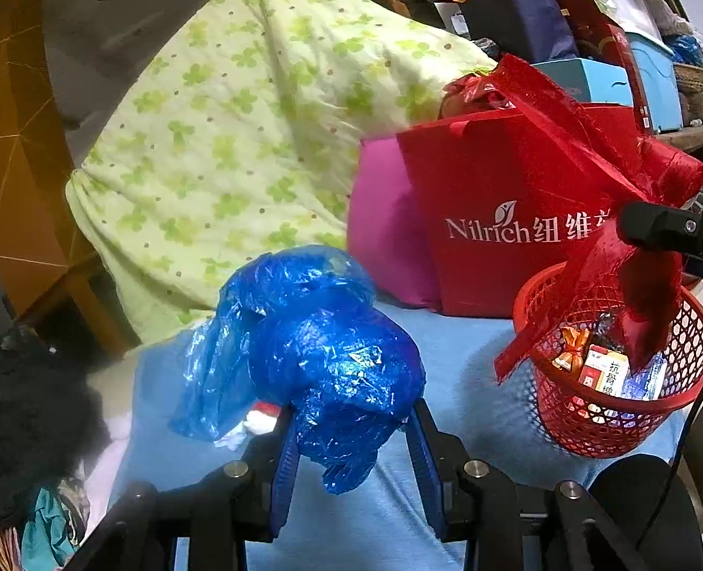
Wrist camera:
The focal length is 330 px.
- What's the spatial distance between point x=566, y=151 and point x=411, y=433? Give it in centimetres. Say it as you would aloud.
- Fourteen centimetres
- what's the real distance point x=181, y=95 to point x=344, y=120
Give it in centimetres. Say it as you would aloud.
- Sixty-five centimetres
- Need depth of point x=411, y=433 from the camera. Give it in centimetres. Say it as you would aloud.
- Ten centimetres
- does point x=194, y=171 sit closer to the lens than point x=344, y=120 does
- Nope
- which is nearer, point x=566, y=151 or point x=181, y=95
- Point x=566, y=151
- Please determine whether point x=120, y=538 is closer to the camera than point x=284, y=499.
- Yep
- Kindly provide the distance between point x=194, y=171 and point x=120, y=538. Give it in centimetres. Say it as you would aloud.
- One hundred eighteen centimetres
